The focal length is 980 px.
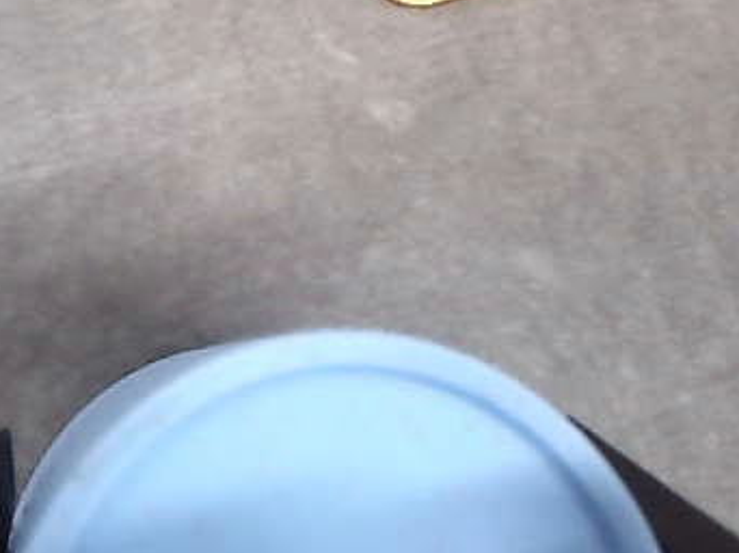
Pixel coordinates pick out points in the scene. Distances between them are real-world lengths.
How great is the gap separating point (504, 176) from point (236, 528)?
148mm

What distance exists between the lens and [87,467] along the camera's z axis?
79mm

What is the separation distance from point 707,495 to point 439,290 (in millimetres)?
70

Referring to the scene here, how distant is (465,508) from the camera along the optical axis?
87 mm

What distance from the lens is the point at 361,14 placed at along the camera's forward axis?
0.707 ft

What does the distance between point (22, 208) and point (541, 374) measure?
11.1 centimetres

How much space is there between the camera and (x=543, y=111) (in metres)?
0.222

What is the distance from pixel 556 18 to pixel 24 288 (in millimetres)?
133

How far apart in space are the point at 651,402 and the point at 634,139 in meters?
0.059

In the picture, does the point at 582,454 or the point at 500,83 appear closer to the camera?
the point at 582,454

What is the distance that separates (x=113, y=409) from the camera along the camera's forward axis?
93 millimetres

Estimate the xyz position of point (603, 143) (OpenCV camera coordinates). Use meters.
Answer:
(0.052, -0.030, 0.225)

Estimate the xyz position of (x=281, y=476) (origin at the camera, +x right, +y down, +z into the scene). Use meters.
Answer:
(-0.007, 0.017, 0.083)

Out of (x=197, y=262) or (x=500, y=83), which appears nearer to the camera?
(x=197, y=262)

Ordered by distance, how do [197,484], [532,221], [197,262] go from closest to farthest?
[197,484]
[197,262]
[532,221]

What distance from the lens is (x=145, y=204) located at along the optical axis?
0.638ft

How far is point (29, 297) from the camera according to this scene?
0.185 metres

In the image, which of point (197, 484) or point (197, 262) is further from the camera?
point (197, 262)

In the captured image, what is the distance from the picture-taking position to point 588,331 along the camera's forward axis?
21.5 cm

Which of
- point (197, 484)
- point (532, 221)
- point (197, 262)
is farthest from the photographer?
point (532, 221)

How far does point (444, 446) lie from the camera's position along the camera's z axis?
3.43 inches

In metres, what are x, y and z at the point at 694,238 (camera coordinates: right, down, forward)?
(0.072, -0.009, 0.226)

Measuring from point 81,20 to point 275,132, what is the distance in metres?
0.047
